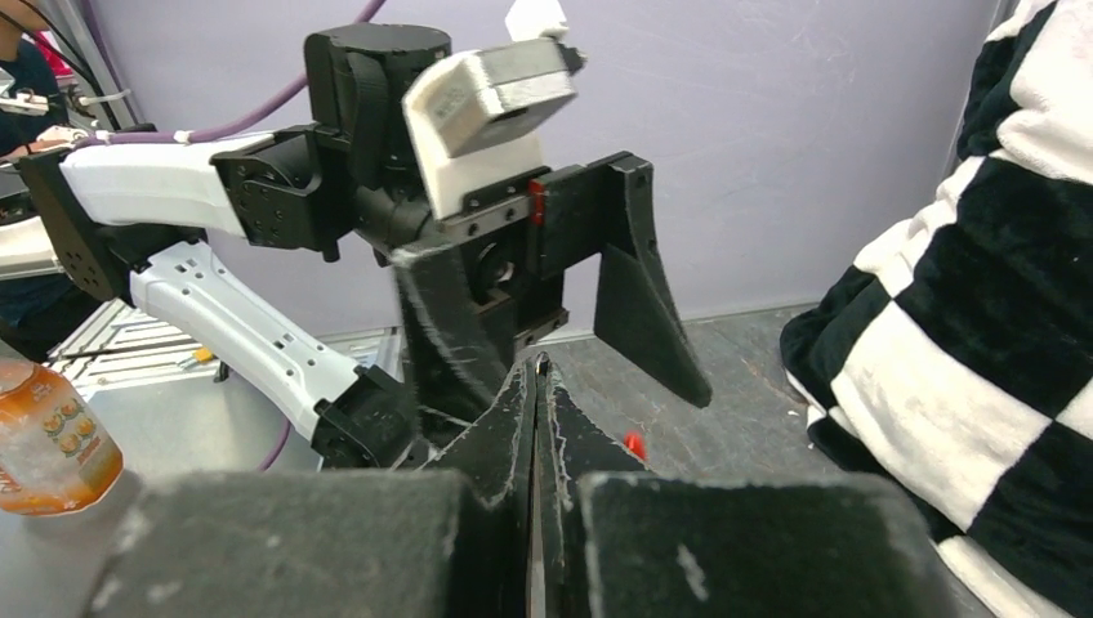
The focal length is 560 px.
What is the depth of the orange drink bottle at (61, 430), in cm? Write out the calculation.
True span ≈ 13.8 cm
Opposite edges: (61, 377), (61, 513)
Apparent span = 513 − 377 = 136 px
Depth = focal length × true span / apparent span = 560 × 13.8 / 136 = 56.8 cm
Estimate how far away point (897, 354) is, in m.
0.483
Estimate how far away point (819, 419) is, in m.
0.561
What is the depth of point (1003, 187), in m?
0.429
